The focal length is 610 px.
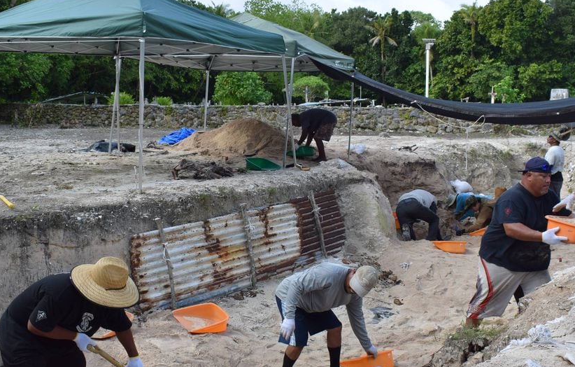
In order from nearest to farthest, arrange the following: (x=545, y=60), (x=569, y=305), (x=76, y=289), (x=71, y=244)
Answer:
1. (x=76, y=289)
2. (x=569, y=305)
3. (x=71, y=244)
4. (x=545, y=60)

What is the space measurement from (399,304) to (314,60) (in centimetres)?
420

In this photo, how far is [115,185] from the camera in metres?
6.88

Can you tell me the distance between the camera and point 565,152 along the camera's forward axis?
13802 millimetres

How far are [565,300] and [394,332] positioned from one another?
5.94 feet

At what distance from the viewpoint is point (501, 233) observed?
4.39 meters

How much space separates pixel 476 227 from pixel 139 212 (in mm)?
6168

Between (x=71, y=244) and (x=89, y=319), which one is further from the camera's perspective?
(x=71, y=244)

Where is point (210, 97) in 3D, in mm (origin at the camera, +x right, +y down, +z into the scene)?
(-4077, -4562, 32198)

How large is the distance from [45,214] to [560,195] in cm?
919

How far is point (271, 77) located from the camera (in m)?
32.8

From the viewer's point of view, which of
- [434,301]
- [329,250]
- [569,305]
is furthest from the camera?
[329,250]

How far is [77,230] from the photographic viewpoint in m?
5.40

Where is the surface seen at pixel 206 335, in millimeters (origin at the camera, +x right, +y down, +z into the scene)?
(-696, 1306, 5262)

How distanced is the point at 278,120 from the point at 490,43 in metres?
17.7

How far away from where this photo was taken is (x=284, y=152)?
8.77m

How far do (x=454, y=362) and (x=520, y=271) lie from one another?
0.99m

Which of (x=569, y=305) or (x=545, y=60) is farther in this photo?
(x=545, y=60)

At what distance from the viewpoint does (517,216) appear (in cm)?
422

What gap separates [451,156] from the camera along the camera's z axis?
40.7ft

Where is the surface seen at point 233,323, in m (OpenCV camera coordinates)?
(-0.50, 1.32, 5.75)

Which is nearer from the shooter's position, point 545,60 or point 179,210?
point 179,210

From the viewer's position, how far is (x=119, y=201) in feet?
19.1
